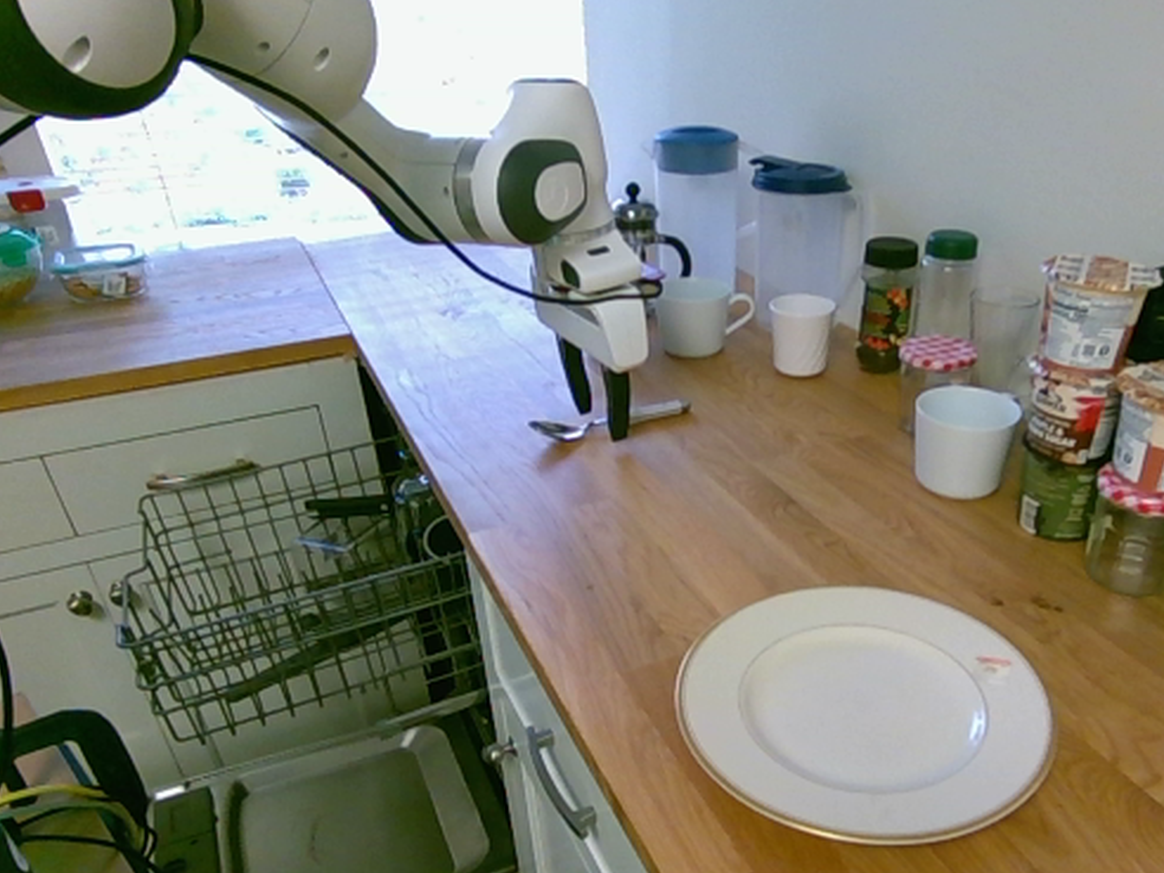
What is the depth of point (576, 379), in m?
1.02
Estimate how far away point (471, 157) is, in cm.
75.8
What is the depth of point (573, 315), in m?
0.93
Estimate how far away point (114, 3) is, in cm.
41.0
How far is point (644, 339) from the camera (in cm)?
88.0
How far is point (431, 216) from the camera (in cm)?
79.3
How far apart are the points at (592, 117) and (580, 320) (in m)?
0.19
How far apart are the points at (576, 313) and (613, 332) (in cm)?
8.1
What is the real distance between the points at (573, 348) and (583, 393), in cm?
5.4
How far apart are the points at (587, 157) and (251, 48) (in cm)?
33.6
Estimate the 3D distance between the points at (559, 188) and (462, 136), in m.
0.10
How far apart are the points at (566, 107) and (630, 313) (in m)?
0.18
